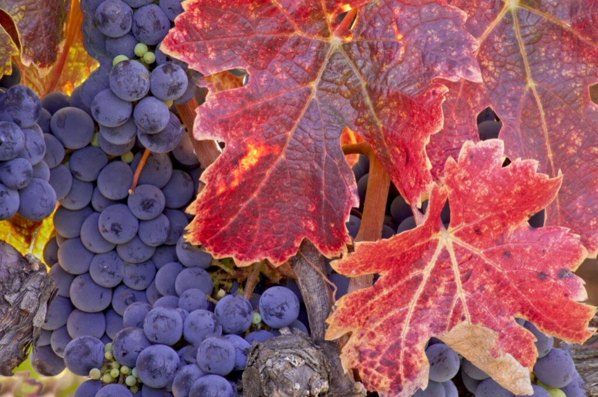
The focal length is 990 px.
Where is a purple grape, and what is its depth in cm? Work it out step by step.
Position in the image: (72, 127)
Endpoints: (54, 114), (91, 141)
Span in pixels = √((91 − 54)² + (141 − 114)²) = 46 px
True span ≈ 1.6 cm
Distance = focal length × true span / span in pixels = 990 × 1.6 / 46 = 34.4 cm
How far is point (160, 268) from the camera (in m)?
0.360
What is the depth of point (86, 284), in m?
0.363
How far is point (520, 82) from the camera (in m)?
0.339
